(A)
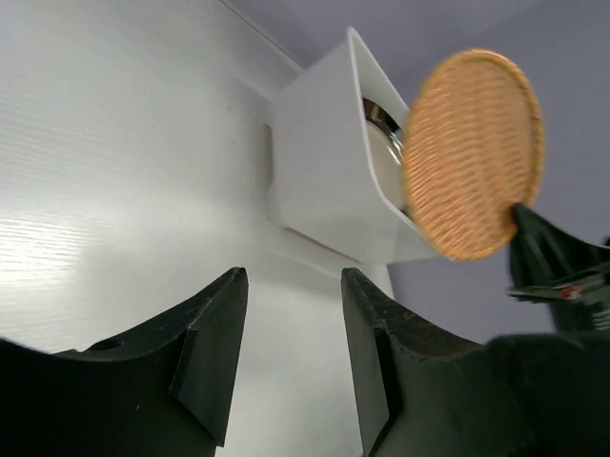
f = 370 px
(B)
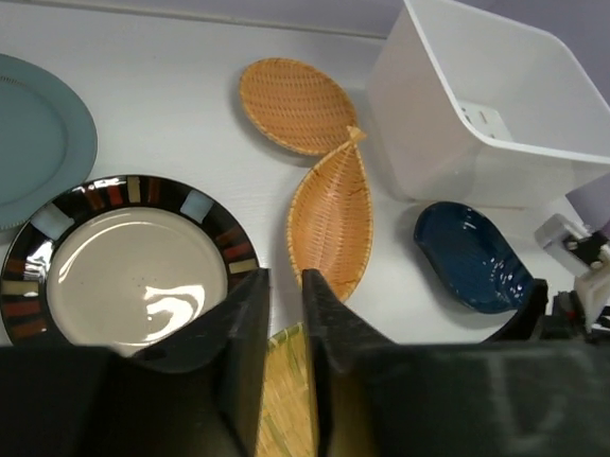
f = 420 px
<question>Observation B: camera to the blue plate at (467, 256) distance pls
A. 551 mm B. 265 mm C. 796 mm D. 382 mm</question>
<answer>A</answer>
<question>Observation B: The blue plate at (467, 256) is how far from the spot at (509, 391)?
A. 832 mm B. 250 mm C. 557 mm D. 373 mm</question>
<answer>C</answer>
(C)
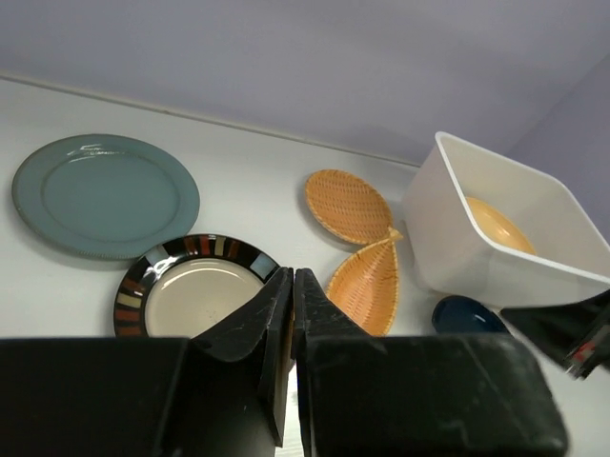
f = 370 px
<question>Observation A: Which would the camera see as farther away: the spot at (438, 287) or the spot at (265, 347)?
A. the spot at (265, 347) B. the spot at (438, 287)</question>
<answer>B</answer>
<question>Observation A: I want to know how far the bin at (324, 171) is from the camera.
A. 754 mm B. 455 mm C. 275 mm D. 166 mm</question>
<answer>B</answer>
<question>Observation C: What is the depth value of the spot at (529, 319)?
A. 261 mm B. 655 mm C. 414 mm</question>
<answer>C</answer>
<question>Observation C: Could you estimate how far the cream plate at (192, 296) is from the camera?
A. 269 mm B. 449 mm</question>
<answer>B</answer>
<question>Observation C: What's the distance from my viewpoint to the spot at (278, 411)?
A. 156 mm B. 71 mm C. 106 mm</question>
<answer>C</answer>
